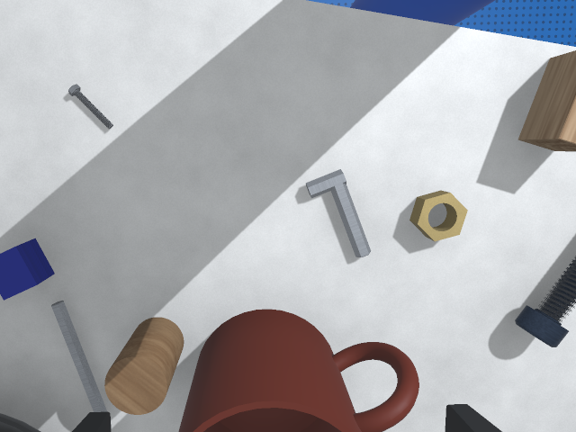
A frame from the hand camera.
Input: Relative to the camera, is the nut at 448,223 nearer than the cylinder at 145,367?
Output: No
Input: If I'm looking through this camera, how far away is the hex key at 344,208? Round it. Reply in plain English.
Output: It's about 0.26 m away.
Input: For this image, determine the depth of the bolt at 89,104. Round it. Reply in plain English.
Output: It's 0.24 m away.
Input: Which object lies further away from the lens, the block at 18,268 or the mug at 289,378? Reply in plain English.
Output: The block sits farther back.
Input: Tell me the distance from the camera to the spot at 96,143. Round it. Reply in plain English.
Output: Close to 0.25 m.
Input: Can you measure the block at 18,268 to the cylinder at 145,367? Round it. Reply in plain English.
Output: Estimated: 0.10 m.
